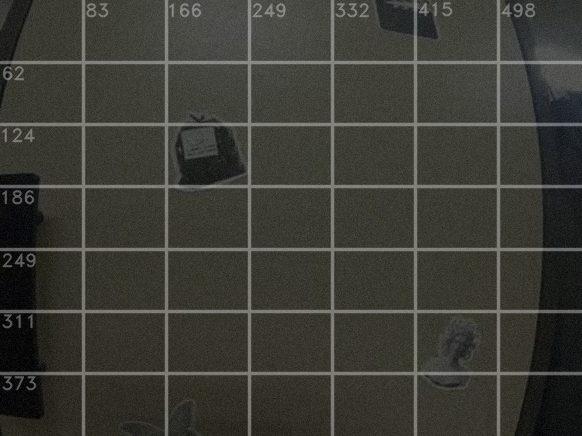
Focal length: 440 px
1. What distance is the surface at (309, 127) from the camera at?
Around 9.7 inches.
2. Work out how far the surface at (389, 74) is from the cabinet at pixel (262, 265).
Around 6.1 inches.
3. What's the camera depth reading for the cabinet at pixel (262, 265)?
Around 9.2 inches.
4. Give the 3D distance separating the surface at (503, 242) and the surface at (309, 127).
Around 5.6 inches.
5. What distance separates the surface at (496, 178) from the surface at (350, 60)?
Around 4.8 inches.
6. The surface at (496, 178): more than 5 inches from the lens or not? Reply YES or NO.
YES.
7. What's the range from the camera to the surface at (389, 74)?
Around 10.1 inches.
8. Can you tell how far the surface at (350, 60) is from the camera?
Around 10.0 inches.
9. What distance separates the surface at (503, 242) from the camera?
Around 10.2 inches.
